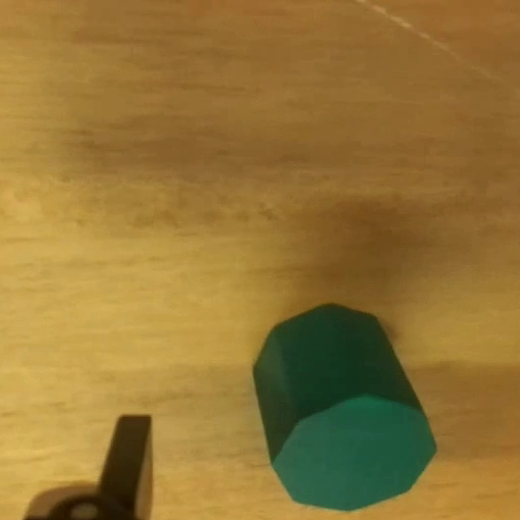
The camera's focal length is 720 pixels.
Along its longest axis, the green block measures 5 centimetres.
The true width of the green block is 4 centimetres.
